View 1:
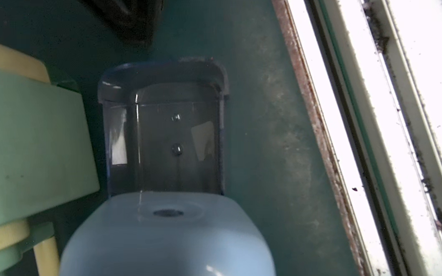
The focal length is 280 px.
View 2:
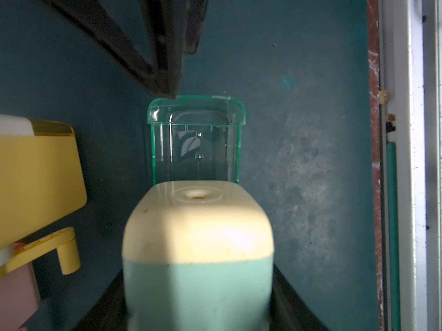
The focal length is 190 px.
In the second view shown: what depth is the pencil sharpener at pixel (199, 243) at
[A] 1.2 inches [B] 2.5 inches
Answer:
B
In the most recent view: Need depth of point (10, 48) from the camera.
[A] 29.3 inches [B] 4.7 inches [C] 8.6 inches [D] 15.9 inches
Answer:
B
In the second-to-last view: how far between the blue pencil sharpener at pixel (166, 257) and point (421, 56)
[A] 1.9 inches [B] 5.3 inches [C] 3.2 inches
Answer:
B
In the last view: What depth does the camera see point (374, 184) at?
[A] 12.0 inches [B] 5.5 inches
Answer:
B
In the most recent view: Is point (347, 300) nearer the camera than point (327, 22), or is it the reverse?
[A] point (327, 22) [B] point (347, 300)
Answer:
A
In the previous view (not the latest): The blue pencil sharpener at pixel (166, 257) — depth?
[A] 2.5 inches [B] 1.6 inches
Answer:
A
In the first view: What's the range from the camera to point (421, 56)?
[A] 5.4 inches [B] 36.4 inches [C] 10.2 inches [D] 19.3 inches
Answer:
A
